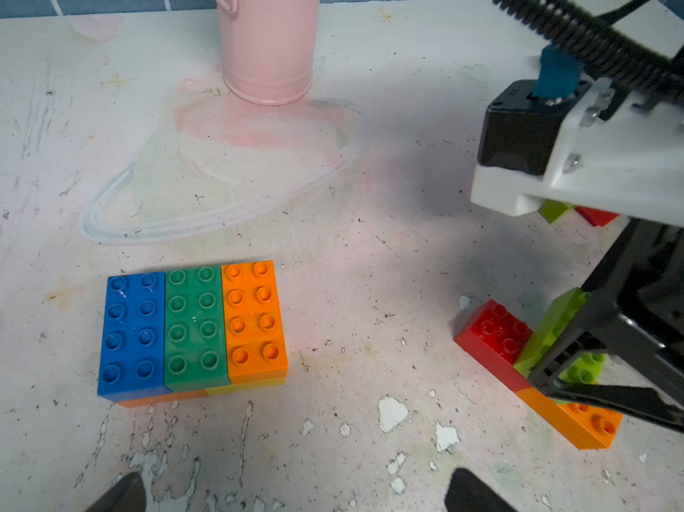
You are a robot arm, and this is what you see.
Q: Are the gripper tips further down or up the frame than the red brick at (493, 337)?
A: Down.
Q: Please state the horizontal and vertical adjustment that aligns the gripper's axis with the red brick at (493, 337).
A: 125mm right and 24mm down.
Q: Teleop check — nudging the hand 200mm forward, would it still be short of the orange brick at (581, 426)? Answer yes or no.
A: No.
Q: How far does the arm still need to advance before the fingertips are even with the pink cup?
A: 265mm.
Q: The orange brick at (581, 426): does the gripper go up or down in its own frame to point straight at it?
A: Down.
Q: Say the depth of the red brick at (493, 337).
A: 200mm.
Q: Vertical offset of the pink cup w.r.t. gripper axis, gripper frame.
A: 146mm up.
